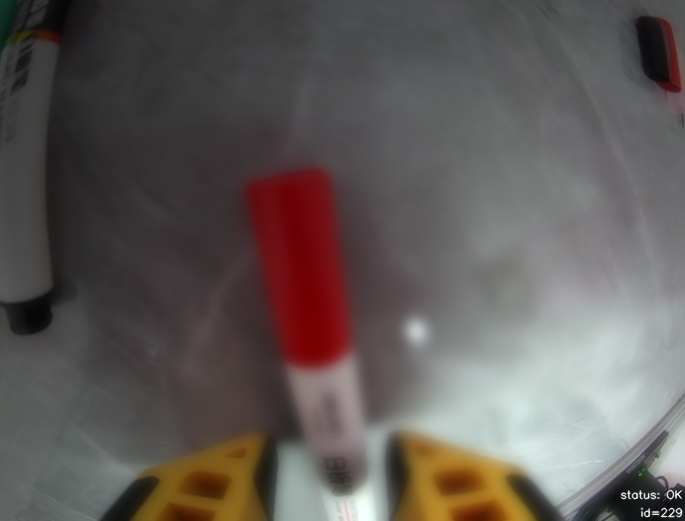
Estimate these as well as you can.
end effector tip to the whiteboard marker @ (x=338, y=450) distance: 1.2 cm
